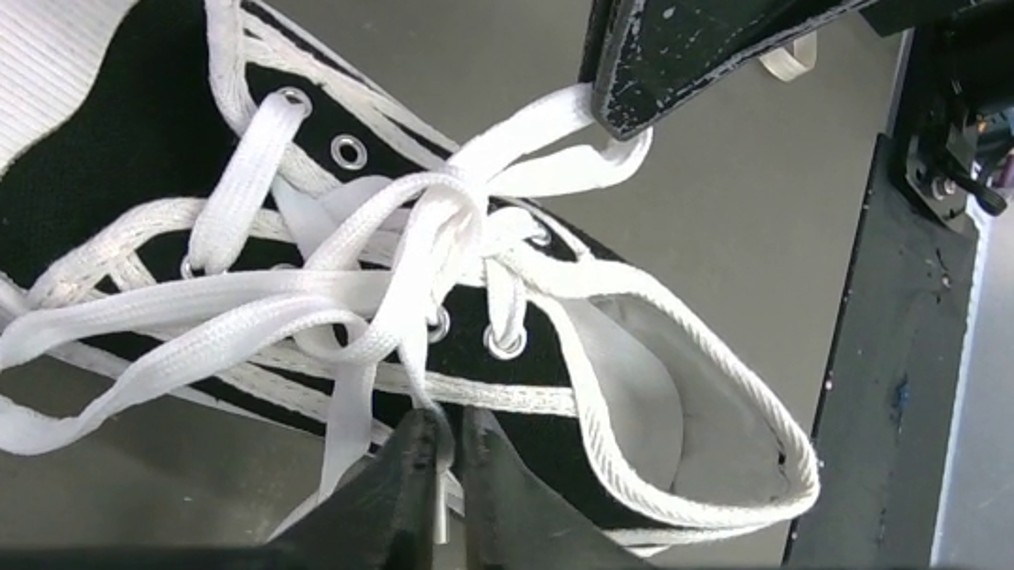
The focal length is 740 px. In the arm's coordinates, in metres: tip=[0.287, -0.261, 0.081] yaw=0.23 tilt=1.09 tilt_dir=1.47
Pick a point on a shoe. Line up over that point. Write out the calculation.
Shoe: pixel (100, 151)
Spot straight below the gripper: (447, 426)
Gap right in the image ≈ -0.064 m
Gap up in the image ≈ 0.054 m
Image right, in the arm's axes = (cos(yaw), sin(yaw)) = (cos(0.23), sin(0.23)) = (0.974, 0.228)
Image up, in the arm's axes = (-sin(yaw), cos(yaw)) = (-0.228, 0.974)
Move = gap right × image right + gap up × image up = -0.064 × (0.974, 0.228) + 0.054 × (-0.228, 0.974) = (-0.075, 0.038) m
Goal = tip + move = (0.287, -0.261) + (-0.075, 0.038) = (0.212, -0.223) m
Length of the move = √((-0.075)² + 0.038²) = 0.084 m
Already lined up (within 0.02 m)? 0.084 ≥ 0.02, so no
